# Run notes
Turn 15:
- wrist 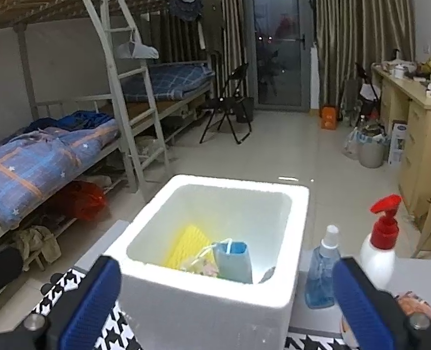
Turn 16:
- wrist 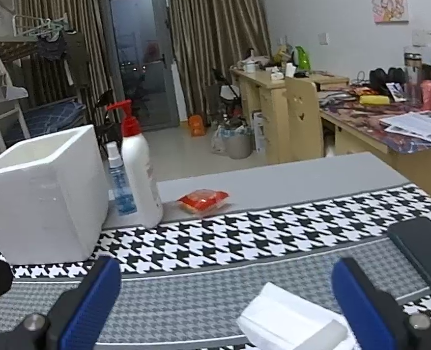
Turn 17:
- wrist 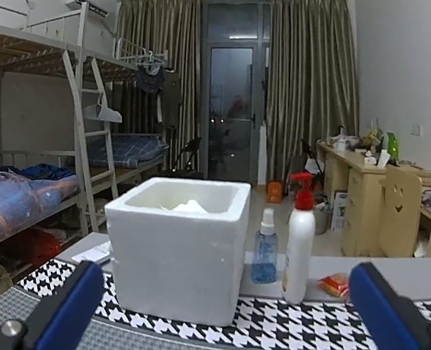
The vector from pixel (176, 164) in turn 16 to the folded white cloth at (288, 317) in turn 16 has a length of 102in.
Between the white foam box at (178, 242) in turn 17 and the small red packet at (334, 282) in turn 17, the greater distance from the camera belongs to the small red packet.
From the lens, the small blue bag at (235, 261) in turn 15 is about 13in away.
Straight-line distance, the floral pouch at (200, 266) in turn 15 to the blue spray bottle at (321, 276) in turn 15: 6in.
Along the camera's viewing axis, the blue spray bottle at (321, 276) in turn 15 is 14in out.
